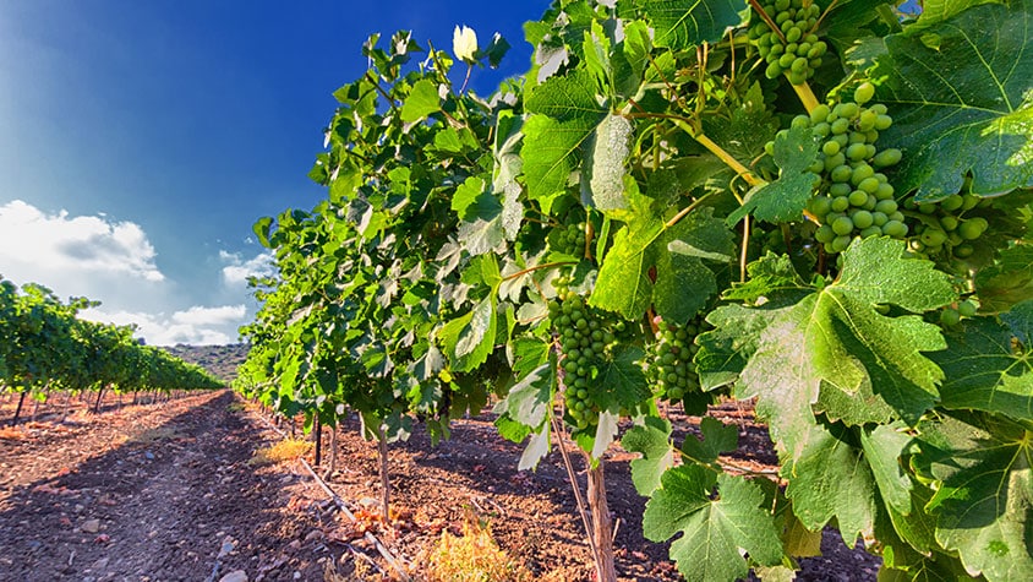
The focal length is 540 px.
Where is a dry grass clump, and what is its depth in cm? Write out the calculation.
Location: (280, 452)
Endpoints: (247, 461), (311, 444)
Apparent size = √((311 - 247)² + (461 - 444)²) = 66 px
Real size ≈ 46.7 cm
Distance from the camera = focal length · real size / apparent size = 540 · 46.7 / 66 = 382.1 cm
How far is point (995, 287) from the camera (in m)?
0.501
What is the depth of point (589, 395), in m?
0.663
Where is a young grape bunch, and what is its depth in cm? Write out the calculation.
Location: (852, 172)
Endpoints: (857, 87), (857, 235)
Apparent size = 235 - 87 = 148 px
Real size ≈ 13.1 cm
Distance from the camera = focal length · real size / apparent size = 540 · 13.1 / 148 = 47.8 cm
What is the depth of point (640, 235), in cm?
55.6
